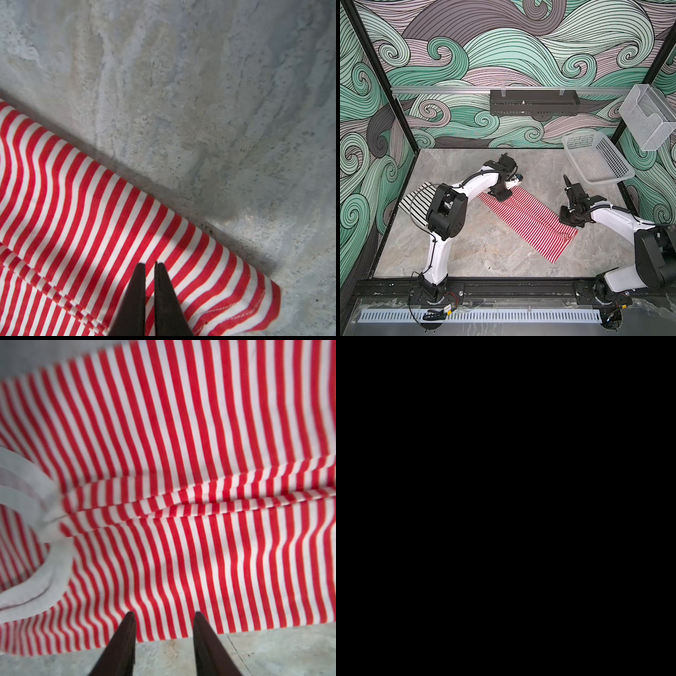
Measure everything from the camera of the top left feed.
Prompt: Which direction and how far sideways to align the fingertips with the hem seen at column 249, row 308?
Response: 5.7 cm to the right.

